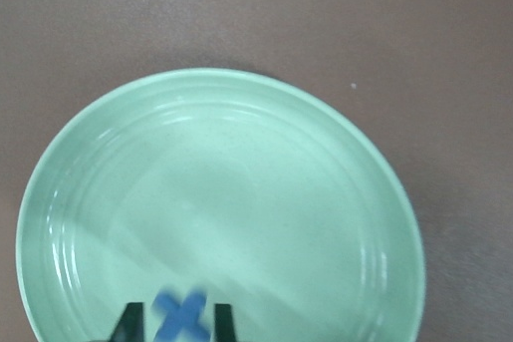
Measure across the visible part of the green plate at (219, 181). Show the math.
Actual size: about 19.4 cm
Opposite edges: (19, 278), (411, 209)
Apparent size = sqrt((411 - 19)^2 + (278 - 209)^2) = 398 px
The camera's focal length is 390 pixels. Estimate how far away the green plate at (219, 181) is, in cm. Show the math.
Depth = focal length * actual size / apparent size = 390 * 19.4 / 398 = 19.0 cm
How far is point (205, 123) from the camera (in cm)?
19.2
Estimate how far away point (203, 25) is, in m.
0.190
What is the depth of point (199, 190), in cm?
20.3
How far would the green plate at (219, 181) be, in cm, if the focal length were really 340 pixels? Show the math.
Depth = focal length * actual size / apparent size = 340 * 19.4 / 398 = 16.6 cm
